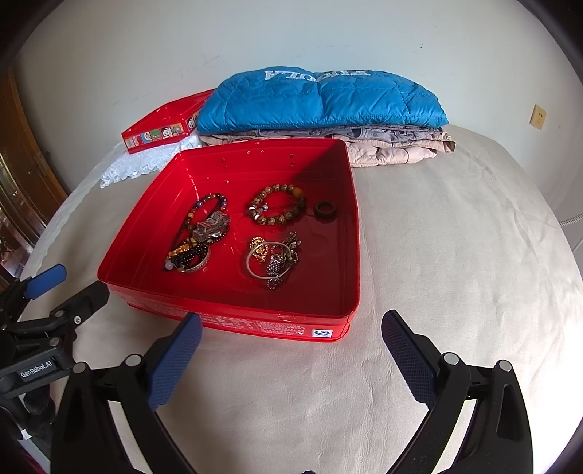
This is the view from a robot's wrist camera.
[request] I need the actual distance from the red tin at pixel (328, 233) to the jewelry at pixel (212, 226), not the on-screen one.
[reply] 134 mm
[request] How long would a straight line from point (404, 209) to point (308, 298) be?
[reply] 174 mm
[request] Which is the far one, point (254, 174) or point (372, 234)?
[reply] point (254, 174)
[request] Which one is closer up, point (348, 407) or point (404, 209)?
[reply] point (348, 407)
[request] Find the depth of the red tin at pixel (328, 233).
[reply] 252 mm
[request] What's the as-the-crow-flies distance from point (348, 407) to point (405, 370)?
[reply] 102 mm
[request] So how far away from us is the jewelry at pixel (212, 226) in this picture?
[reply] 252 mm
